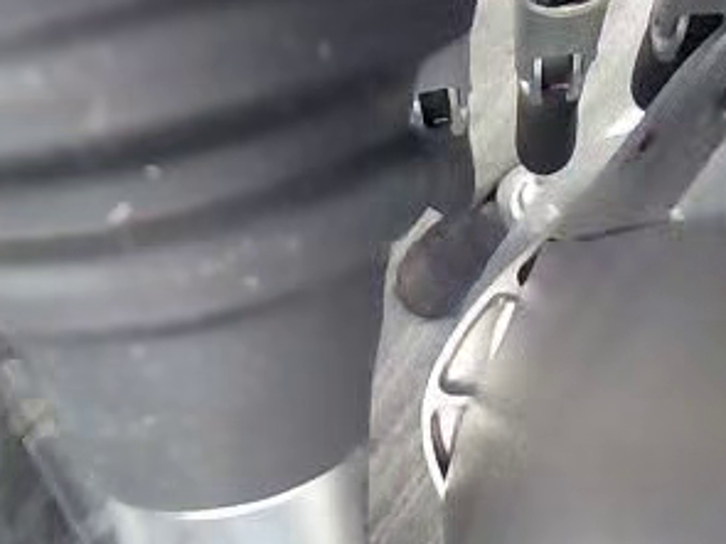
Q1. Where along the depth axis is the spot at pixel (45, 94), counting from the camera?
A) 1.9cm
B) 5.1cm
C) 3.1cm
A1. B) 5.1cm

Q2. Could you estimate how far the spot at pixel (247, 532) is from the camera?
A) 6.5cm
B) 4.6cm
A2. A) 6.5cm

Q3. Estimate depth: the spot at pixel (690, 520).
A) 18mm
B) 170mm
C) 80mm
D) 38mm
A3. C) 80mm

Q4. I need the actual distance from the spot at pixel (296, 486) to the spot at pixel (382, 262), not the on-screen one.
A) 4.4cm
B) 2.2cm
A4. B) 2.2cm

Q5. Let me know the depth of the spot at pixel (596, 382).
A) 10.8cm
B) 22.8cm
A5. A) 10.8cm

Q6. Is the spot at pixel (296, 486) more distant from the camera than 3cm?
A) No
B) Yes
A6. B) Yes

